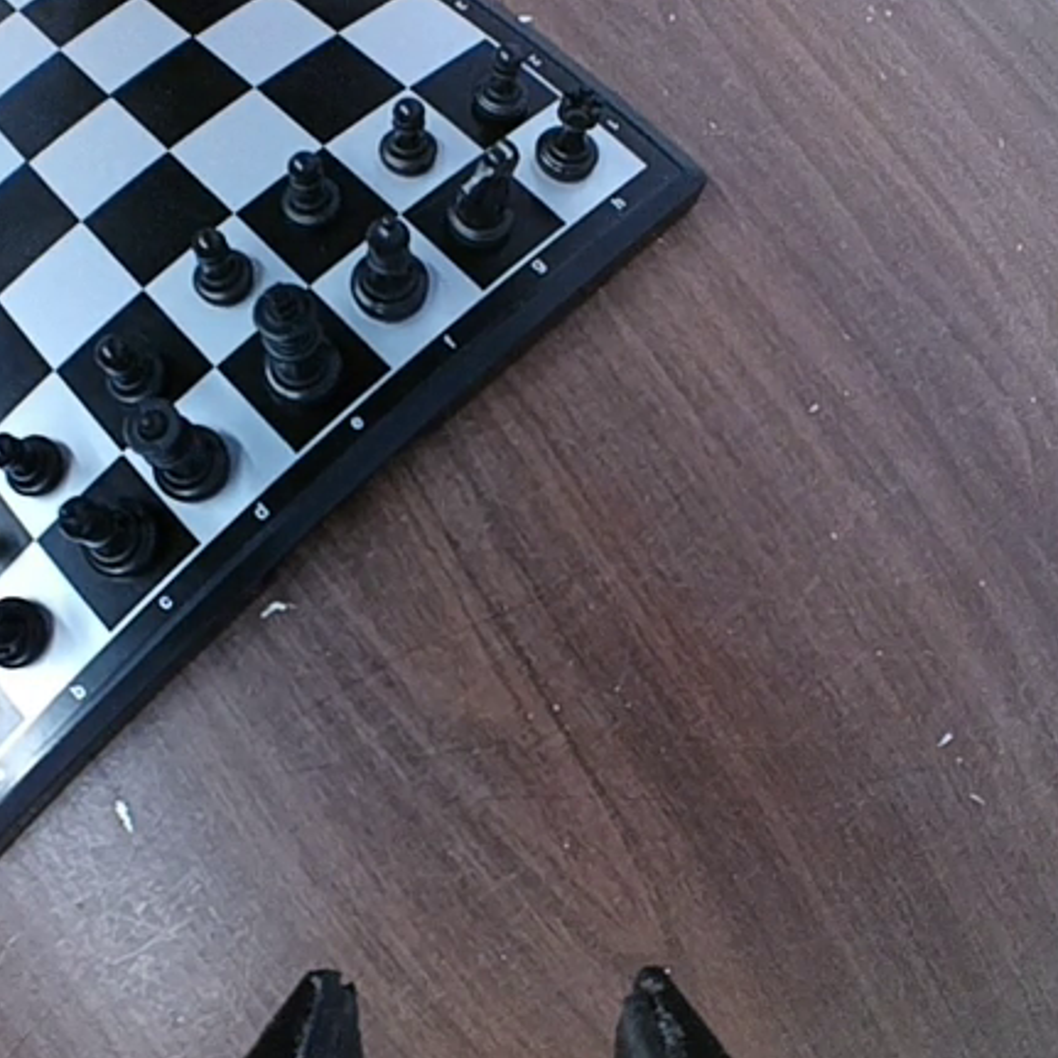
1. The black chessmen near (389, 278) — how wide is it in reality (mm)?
around 17 millimetres
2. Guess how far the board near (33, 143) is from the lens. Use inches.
around 8.0 inches
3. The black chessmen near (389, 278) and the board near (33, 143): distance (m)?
around 0.123 metres
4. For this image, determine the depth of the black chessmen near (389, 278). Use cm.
around 19.4 centimetres
